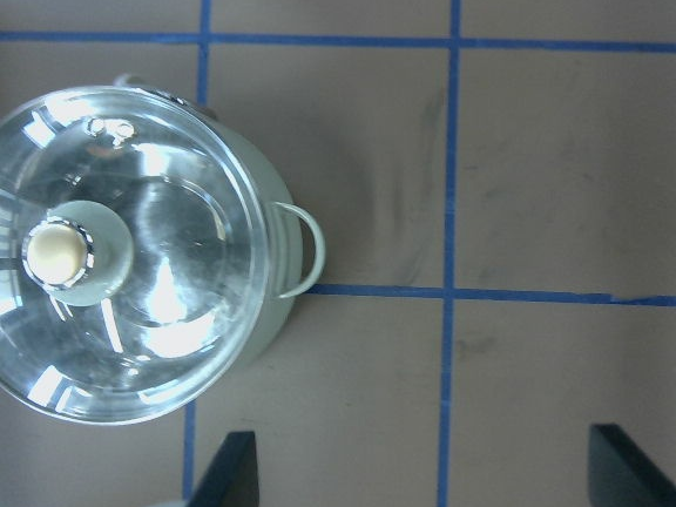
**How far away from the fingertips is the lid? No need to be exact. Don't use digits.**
Three hundred nine millimetres.

